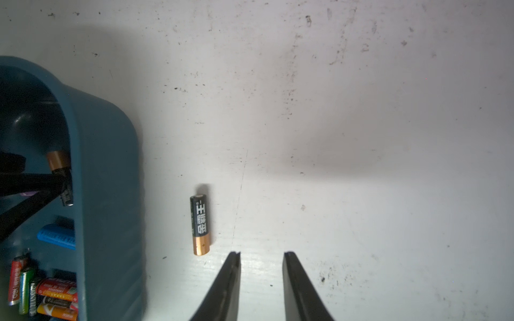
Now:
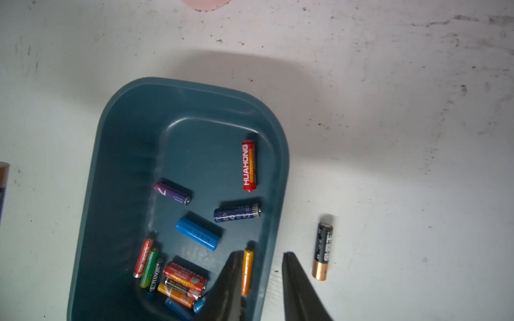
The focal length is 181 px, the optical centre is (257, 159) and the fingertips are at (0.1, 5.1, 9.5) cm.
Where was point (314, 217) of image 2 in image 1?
[190, 190]
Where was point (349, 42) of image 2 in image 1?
out of view
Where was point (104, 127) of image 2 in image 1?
out of view
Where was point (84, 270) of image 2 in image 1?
out of view
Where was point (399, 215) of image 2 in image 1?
[271, 168]
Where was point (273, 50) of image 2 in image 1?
[112, 15]
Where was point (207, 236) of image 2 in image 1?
[72, 237]
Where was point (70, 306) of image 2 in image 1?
out of view
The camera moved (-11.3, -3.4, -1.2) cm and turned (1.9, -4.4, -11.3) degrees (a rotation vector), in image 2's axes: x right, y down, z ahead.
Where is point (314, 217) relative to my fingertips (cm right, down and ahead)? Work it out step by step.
In image 1: (190, 190)
Lens distortion: small
Corrected for the turn = (190, 190) rotated by (-1.9, 4.4, 11.3) degrees = (200, 183)
Parallax in x = 200 - 314 = -114 px
Pixels from centre = 200 - 257 = -57 px
Depth = (focal length * move right - pixels from centre * move ahead) / parallax = (181 * (-11.3) - (-57) * (-1.2)) / (-114) = (-2045.3 - 68.4) / (-114) = -2113.7 / (-114) = 18.5 cm
Right of the camera: about 5.8 cm
Down from the camera: about 5.5 cm
Offset = (right, down, depth) - fingertips = (5.8, 5.5, 18.5) - (0.1, 5.1, 9.5) = (5.7, 0.4, 9.0) cm
Between the fingers? no
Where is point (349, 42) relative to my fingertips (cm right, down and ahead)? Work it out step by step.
In image 1: out of view, so can't triangulate
Depth by eye: about 18.1 cm
Right of the camera: about 9.2 cm
Down from the camera: about -10.9 cm
Offset = (right, down, depth) - fingertips = (9.2, -10.9, 18.1) - (0.1, 5.1, 9.5) = (9.1, -16.0, 8.6) cm
Between the fingers? no
